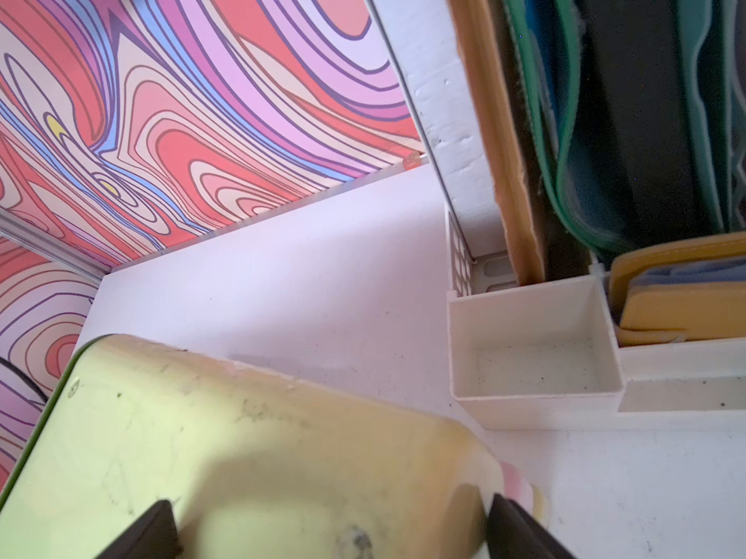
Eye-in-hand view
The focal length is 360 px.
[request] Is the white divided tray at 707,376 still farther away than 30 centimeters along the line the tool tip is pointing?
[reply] no
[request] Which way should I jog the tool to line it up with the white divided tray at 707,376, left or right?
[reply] Should be right.
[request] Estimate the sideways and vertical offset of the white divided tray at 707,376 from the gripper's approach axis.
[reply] Move the gripper 21.9 centimeters to the right and 3.7 centimeters down.
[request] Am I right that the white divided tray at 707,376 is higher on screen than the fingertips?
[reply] Yes.
